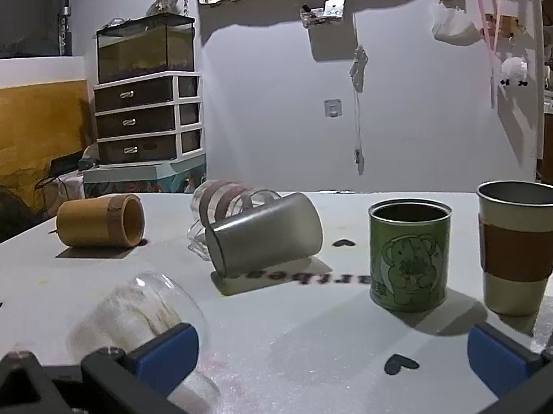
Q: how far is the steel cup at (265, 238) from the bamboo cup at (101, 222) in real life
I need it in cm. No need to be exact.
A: 25 cm
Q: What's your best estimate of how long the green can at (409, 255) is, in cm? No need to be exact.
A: 11 cm, roughly.
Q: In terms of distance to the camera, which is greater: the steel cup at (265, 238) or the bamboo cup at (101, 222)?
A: The bamboo cup, by depth.
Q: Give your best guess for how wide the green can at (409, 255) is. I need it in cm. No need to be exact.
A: I'd put it at 7 cm.
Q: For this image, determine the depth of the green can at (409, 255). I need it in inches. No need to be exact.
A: About 13 in.
